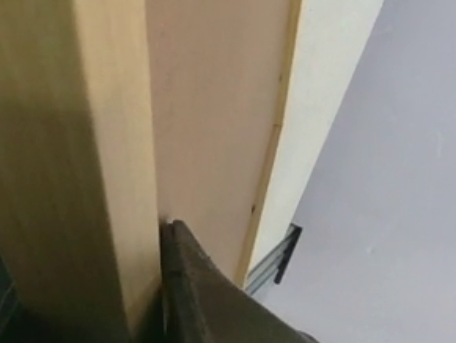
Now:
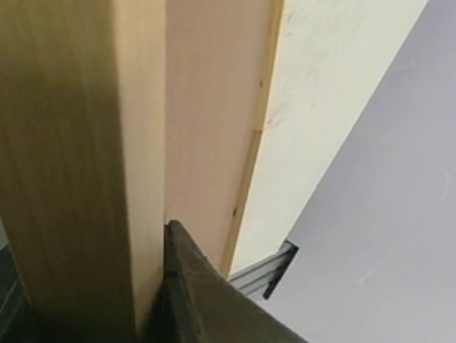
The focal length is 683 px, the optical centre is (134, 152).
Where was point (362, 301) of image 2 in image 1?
[374, 270]
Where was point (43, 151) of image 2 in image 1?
moved
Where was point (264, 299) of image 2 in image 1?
[275, 286]
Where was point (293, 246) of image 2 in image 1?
[296, 227]
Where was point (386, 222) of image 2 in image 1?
[386, 190]
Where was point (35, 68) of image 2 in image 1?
moved
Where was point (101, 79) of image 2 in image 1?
moved
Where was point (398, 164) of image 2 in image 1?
[390, 131]
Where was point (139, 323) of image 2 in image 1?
on the gripper
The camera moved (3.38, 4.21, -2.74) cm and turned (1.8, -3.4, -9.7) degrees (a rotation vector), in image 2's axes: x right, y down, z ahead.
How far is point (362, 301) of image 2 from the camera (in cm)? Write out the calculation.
Match in image 1: (374, 270)
Lens distortion: small
Without the rotation = (374, 270) rotated by (-1.8, 3.4, 9.7) degrees = (396, 339)
Parallax in y = 339 − 301 = 38 px
Pixels from centre = 339 − 152 = 187 px
Depth = (focal length × move down − pixels from centre × move ahead) ÷ parallax = (683 × 4.21 − 187 × (-2.74)) ÷ 38 = (2875.43 − (-512.38)) ÷ 38 = 3387.81 ÷ 38 = 89.2 cm
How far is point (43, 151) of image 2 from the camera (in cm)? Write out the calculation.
Match in image 1: it moved, so can't triangulate
Estimated depth ≈ 7.4 cm
